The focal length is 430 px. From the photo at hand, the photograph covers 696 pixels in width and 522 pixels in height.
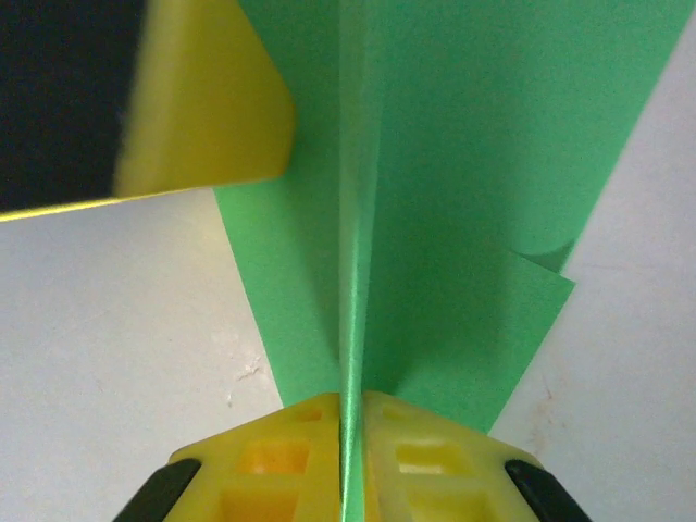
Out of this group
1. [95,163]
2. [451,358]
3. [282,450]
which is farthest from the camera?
[451,358]

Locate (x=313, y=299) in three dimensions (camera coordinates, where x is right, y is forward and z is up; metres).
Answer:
(-0.008, 0.105, -0.009)

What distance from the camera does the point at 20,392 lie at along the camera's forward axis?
0.136 m

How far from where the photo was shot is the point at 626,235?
8.2 cm

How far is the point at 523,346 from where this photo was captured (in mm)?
88

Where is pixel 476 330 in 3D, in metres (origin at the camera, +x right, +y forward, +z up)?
(0.028, 0.091, -0.015)

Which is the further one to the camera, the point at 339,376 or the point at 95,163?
the point at 339,376

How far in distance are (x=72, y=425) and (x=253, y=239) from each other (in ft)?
0.274

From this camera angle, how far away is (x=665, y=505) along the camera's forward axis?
7.9 cm

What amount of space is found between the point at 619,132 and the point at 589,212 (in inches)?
0.64

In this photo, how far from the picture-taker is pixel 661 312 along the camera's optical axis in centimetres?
8.0

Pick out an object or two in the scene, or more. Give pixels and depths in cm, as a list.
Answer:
- paper [457,218]: 9.2 cm

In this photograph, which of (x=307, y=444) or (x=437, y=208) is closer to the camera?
(x=307, y=444)

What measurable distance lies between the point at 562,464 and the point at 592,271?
39 millimetres

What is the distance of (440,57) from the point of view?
92 millimetres

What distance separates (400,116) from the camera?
9.5 cm

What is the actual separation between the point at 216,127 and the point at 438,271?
0.055 metres

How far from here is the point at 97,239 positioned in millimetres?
127
